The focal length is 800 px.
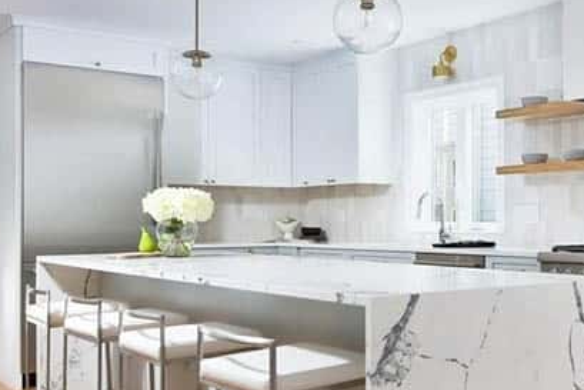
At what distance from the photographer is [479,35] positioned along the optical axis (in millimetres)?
5493

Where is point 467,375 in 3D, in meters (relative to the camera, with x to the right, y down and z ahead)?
(0.47, 0.48, 2.09)

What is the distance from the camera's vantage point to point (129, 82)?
6.11 meters

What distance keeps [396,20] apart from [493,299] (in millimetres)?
1163

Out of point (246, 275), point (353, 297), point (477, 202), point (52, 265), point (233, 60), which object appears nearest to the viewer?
point (353, 297)

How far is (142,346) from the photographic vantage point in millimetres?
3028

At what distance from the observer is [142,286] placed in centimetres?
424

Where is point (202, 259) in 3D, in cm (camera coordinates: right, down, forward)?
(-42, 31, 393)

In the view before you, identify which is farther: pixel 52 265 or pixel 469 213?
pixel 469 213

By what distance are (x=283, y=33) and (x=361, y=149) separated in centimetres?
101

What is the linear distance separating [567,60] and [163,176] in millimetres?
3196

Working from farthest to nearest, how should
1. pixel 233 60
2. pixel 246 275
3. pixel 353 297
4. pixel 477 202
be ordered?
pixel 233 60 → pixel 477 202 → pixel 246 275 → pixel 353 297

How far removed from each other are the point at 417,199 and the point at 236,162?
1.59m

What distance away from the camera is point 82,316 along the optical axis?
3.66 m

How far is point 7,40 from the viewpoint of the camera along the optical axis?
19.3ft

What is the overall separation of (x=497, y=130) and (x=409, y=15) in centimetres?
97

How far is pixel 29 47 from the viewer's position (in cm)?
574

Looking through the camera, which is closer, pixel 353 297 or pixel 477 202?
pixel 353 297

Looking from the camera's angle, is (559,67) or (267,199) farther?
(267,199)

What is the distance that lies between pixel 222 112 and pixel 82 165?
1.31m

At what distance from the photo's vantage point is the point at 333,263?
3.18 meters

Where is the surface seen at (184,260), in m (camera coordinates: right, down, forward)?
(-0.49, 0.31, 3.83)

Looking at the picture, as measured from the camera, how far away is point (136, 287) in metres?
4.30
